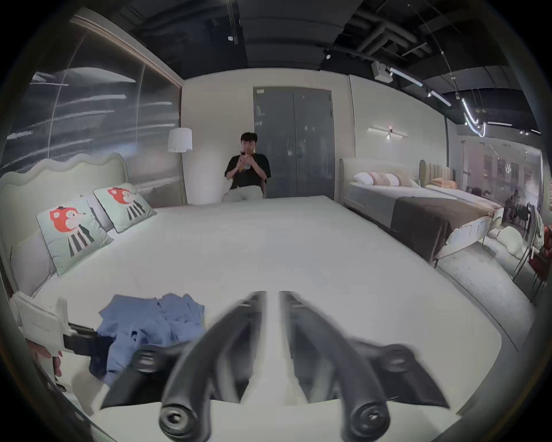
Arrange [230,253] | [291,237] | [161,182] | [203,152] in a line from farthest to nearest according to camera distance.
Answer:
[203,152] > [161,182] > [291,237] > [230,253]

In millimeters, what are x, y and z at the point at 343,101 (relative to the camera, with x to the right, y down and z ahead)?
(1314, -2349, 2446)

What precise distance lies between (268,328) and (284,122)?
3038 millimetres

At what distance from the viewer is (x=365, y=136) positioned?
267.2cm

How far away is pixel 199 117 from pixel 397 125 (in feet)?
13.556

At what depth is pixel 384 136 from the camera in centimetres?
265.3

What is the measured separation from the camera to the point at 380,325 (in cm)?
23.5

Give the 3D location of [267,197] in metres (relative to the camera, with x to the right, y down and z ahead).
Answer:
(-0.151, -0.454, 3.001)

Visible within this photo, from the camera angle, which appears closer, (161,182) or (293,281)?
(293,281)

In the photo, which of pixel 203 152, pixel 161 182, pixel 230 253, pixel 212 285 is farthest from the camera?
pixel 203 152

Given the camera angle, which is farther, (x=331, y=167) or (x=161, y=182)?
(x=331, y=167)

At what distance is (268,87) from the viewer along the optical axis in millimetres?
2322

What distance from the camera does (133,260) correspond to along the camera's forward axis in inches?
18.40

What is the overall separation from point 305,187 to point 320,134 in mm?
1054

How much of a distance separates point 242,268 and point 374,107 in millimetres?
3881

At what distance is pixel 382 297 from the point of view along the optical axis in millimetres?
305

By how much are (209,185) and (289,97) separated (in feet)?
7.219

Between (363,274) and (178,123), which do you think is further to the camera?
(178,123)

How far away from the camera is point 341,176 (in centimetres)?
284.3

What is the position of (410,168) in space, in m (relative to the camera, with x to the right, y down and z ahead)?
(3.151, -1.248, 2.850)

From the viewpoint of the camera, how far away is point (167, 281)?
0.381 m

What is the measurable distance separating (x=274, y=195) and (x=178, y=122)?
2.345 m

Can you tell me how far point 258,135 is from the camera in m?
2.618
